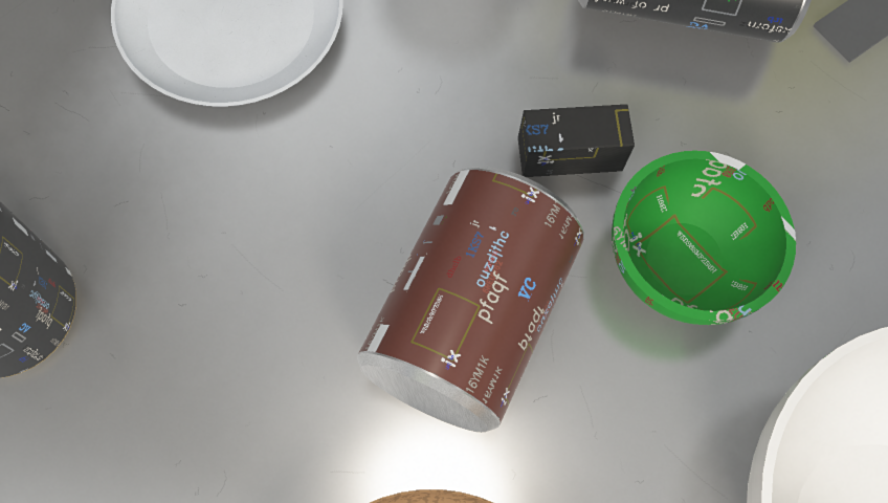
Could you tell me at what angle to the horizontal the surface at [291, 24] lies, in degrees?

0

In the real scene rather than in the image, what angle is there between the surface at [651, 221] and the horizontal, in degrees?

42

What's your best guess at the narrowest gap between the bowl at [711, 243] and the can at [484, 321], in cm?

1.6

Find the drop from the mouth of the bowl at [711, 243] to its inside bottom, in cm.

3.8

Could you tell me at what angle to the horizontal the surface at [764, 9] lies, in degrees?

68

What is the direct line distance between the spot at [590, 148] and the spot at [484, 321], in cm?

12.8

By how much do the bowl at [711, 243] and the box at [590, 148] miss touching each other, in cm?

1.5

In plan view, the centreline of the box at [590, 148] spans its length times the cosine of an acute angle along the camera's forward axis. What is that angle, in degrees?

81

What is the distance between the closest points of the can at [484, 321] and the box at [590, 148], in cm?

3.2

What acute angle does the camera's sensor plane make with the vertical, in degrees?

69

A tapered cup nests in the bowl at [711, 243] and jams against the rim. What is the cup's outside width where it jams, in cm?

8.2

